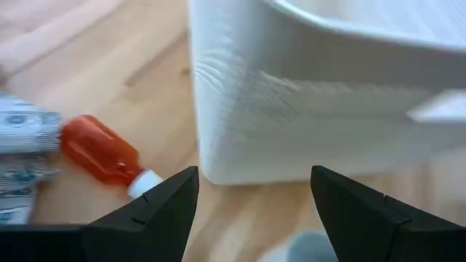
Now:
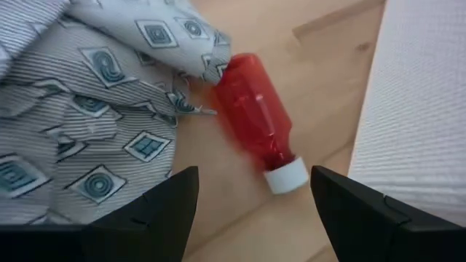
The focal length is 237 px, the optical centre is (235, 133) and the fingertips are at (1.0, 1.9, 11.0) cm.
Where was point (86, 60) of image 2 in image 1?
out of view
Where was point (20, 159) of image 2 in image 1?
out of view
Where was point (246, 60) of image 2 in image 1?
[78, 122]
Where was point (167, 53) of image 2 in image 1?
out of view
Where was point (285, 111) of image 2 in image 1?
[128, 145]
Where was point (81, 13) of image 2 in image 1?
out of view
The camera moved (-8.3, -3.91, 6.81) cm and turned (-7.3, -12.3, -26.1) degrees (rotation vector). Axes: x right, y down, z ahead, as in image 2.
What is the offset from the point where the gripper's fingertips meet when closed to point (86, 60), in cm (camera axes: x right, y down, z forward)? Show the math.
In image 1: out of view, so can't triangulate
Estimated depth ~ 10.9 cm
Right of the camera = (x - centre x) * depth / focal length = (86 - 235) * 10.9 / 237 = -6.9 cm
Down from the camera = (y - centre y) * depth / focal length = (60 - 133) * 10.9 / 237 = -3.4 cm
Offset = (right, down, depth) - fingertips = (-6.9, -3.4, 10.9) - (1.0, 1.9, 11.0) = (-7.9, -5.3, -0.1) cm
Would the fingertips close on that exact spot? no
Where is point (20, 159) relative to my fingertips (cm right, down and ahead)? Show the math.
In image 1: out of view, so can't triangulate
Estimated depth ~ 9.0 cm
Right of the camera ~ -8.3 cm
Down from the camera ~ 1.0 cm
Offset = (right, down, depth) - fingertips = (-8.3, 1.0, 9.0) - (1.0, 1.9, 11.0) = (-9.3, -0.9, -2.0) cm
Would the fingertips close on that exact spot? no
